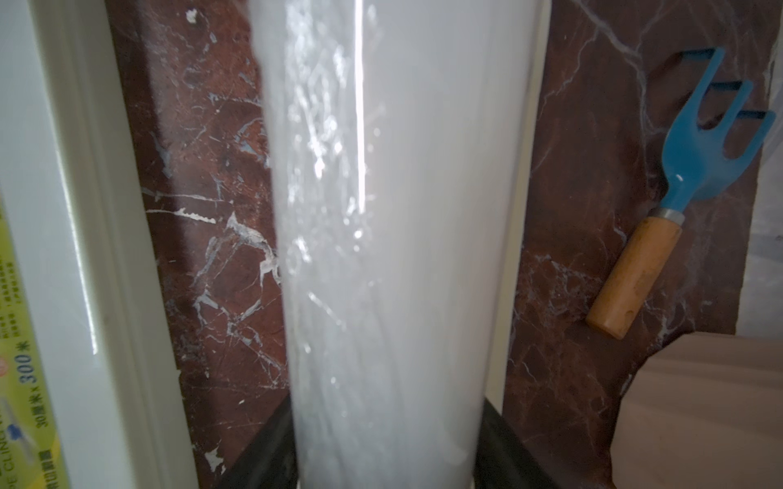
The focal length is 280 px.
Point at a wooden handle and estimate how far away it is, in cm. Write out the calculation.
Pixel: (618, 302)
Opposite edges: (603, 330), (665, 219)
Size in pixels = sqrt((665 - 603)**2 + (330 - 219)**2) = 127 px
Physical size ~ 8.1 cm
Distance from the camera = focal length * physical size / size in pixels = 280 * 8.1 / 127 = 17.9 cm
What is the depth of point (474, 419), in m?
0.067
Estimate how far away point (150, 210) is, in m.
0.139
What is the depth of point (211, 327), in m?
0.148
